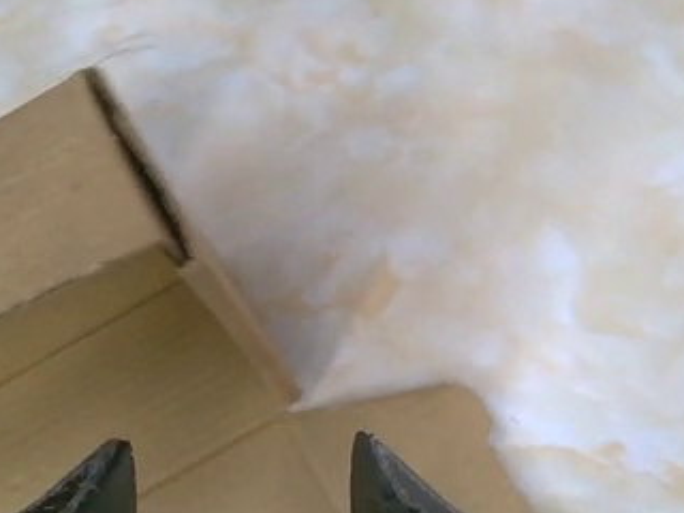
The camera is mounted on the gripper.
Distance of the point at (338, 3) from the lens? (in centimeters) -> 27.0 cm
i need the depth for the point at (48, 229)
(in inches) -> 5.9 in
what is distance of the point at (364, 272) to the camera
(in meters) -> 0.242 m
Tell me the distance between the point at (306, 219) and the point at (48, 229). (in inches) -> 4.3 in
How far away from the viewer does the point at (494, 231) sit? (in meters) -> 0.244 m
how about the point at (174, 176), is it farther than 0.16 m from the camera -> Yes
